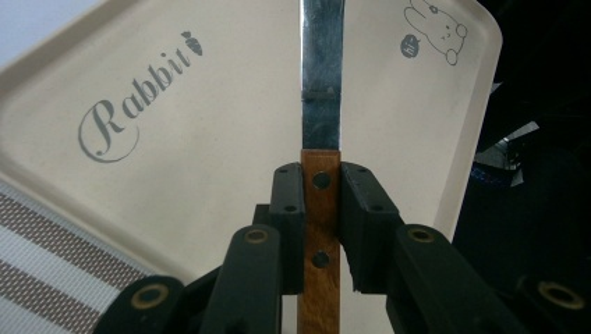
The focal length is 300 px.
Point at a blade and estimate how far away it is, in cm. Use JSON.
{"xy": [314, 35], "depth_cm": 9.5}
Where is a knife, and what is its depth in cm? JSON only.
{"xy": [317, 191], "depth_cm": 9.3}
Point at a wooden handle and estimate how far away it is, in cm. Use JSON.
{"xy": [318, 301], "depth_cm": 9.9}
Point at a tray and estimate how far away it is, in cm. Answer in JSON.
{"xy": [151, 112], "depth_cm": 17.7}
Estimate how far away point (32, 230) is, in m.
0.142
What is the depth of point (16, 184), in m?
0.141
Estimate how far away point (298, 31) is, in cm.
23.8
